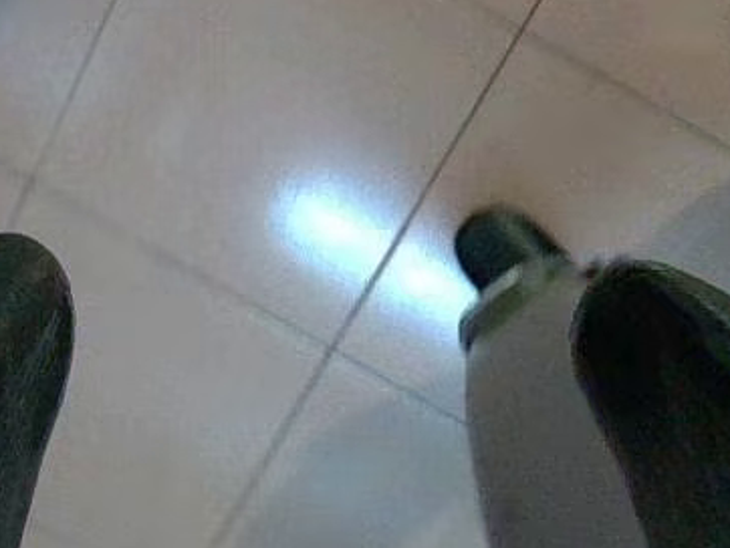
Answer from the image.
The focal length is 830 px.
Looking at the tiled floor at (285,41) and the surface at (640,279), the one further back is the tiled floor at (285,41).
The range from the camera to the surface at (654,331) is 9cm.
A string stretched from the tiled floor at (285,41) to the surface at (224,53) would measure 5cm.
